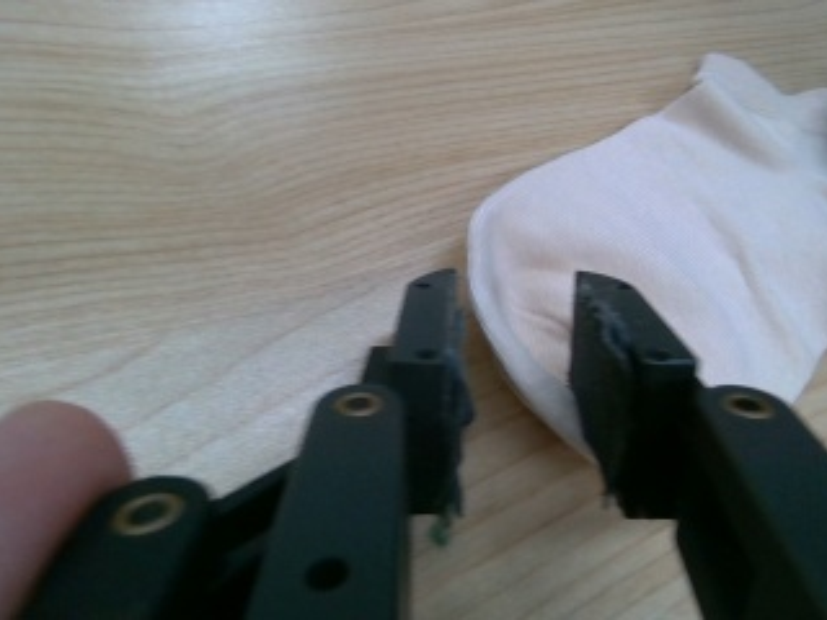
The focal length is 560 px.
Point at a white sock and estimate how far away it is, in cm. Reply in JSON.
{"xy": [755, 215], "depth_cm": 15.9}
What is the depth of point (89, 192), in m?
0.103
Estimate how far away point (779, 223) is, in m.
0.161
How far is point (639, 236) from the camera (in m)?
0.132
